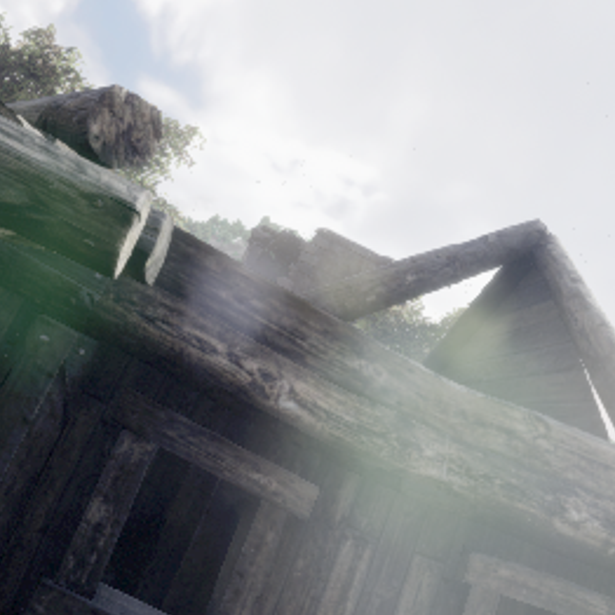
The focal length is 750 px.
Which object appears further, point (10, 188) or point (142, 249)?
point (142, 249)

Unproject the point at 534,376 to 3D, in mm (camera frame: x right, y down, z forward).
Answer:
(2570, 793, 8240)

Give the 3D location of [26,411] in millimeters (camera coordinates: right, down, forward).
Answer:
(-1571, 603, 4417)

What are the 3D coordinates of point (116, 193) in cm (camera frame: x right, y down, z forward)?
(-59, -35, 244)

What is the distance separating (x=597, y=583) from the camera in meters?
4.98

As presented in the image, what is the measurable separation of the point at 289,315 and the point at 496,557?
207 centimetres

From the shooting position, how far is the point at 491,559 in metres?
4.72

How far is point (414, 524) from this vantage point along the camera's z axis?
4823 millimetres

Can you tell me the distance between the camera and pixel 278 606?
4616 mm

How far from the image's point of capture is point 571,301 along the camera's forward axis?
786 cm

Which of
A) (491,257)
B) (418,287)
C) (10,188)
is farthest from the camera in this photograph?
(491,257)

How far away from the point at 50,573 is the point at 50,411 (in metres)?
0.92

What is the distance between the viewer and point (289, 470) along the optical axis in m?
4.79

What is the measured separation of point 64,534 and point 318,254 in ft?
81.3

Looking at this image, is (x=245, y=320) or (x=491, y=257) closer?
(x=245, y=320)

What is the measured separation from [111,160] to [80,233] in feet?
6.32

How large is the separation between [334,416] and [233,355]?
74 cm

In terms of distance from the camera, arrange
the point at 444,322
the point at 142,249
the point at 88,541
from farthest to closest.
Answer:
1. the point at 444,322
2. the point at 88,541
3. the point at 142,249

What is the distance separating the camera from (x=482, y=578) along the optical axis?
468cm

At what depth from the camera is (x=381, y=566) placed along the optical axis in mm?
4733

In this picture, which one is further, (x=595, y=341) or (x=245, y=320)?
(x=595, y=341)

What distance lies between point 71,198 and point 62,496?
268 cm

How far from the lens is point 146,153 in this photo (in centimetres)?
433
